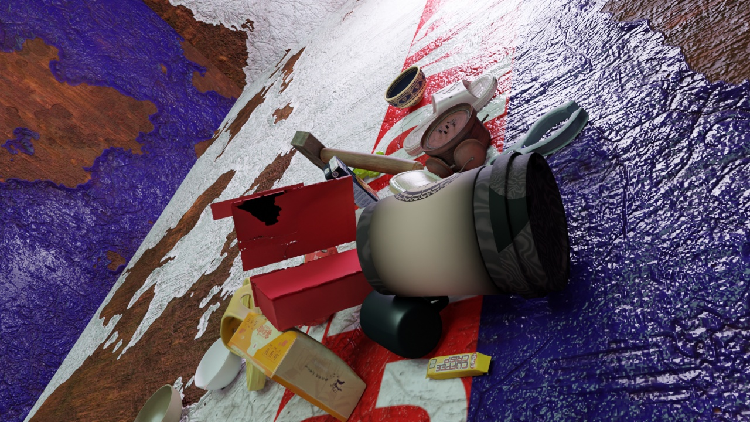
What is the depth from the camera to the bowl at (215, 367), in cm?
110.4
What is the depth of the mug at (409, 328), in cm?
75.4
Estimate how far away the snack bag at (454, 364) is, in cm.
67.0
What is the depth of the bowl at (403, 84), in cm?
131.1
